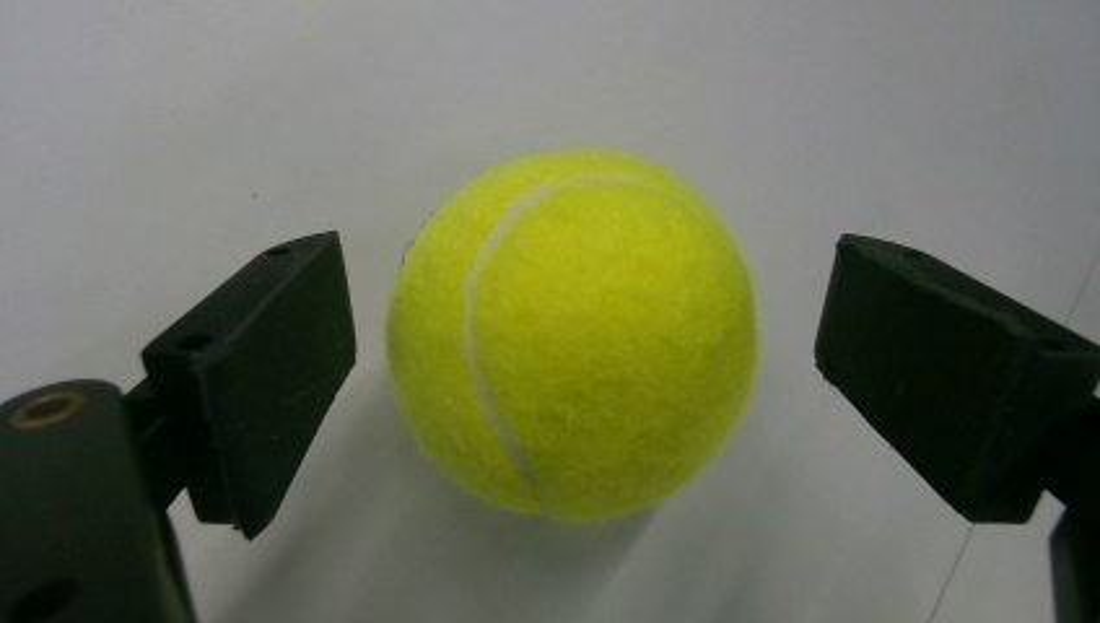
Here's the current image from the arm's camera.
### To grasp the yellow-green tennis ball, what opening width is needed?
0.057 m.

